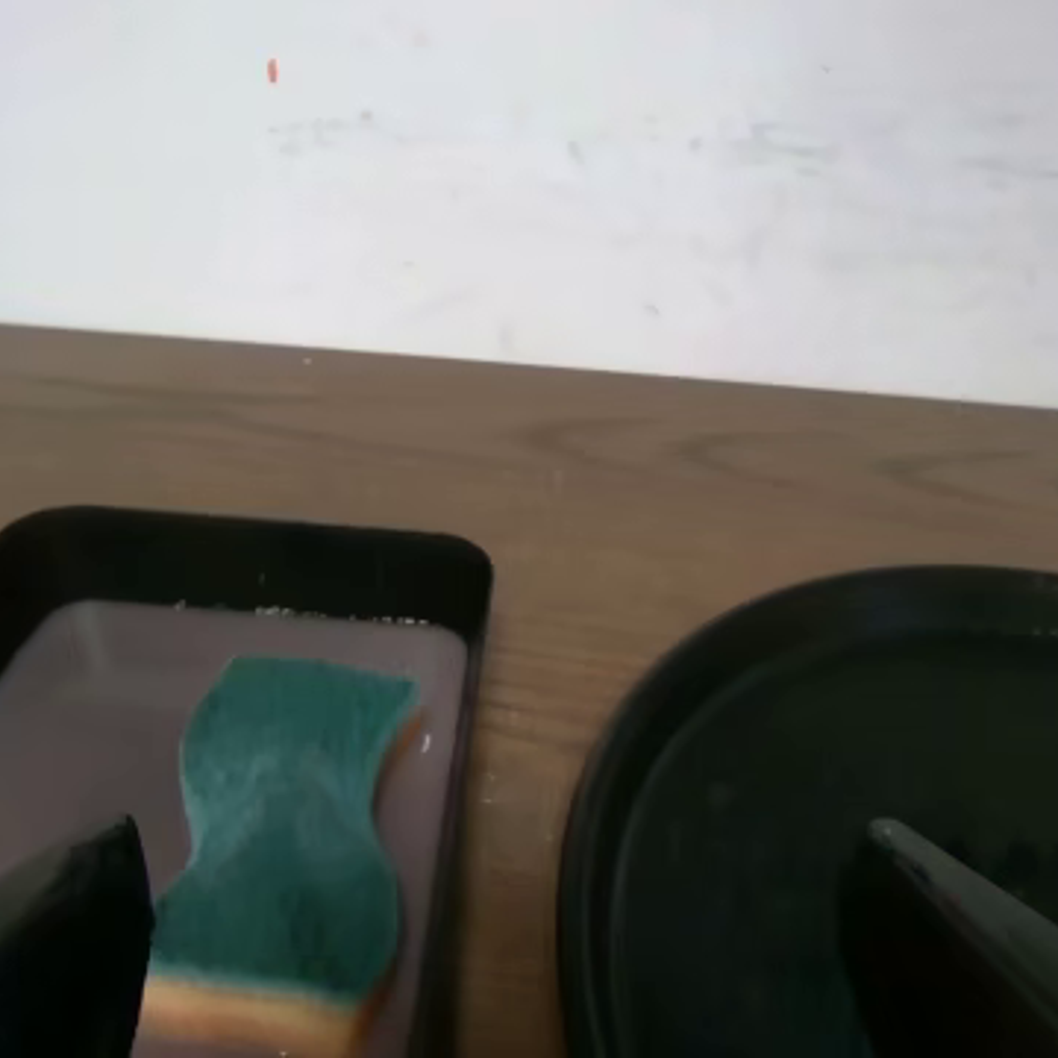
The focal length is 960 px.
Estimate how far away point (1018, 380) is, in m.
0.580
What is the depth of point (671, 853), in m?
0.292
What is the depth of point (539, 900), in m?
0.282
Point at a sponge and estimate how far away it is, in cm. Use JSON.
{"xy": [277, 909], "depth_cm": 24.0}
